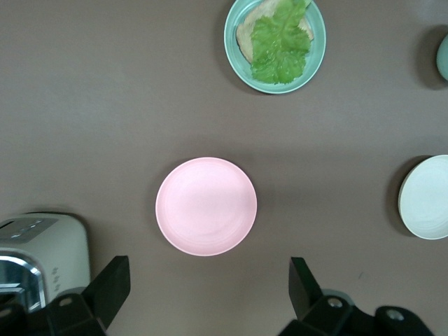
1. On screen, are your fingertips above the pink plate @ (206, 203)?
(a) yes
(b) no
(b) no
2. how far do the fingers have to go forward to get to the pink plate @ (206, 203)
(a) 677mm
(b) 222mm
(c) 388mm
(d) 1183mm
(c) 388mm
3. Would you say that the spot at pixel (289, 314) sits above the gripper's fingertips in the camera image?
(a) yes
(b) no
(b) no
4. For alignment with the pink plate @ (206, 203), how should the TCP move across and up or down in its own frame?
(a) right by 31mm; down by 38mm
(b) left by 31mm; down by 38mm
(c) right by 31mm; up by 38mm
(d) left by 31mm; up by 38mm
(b) left by 31mm; down by 38mm
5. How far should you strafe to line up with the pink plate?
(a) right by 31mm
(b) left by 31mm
(b) left by 31mm
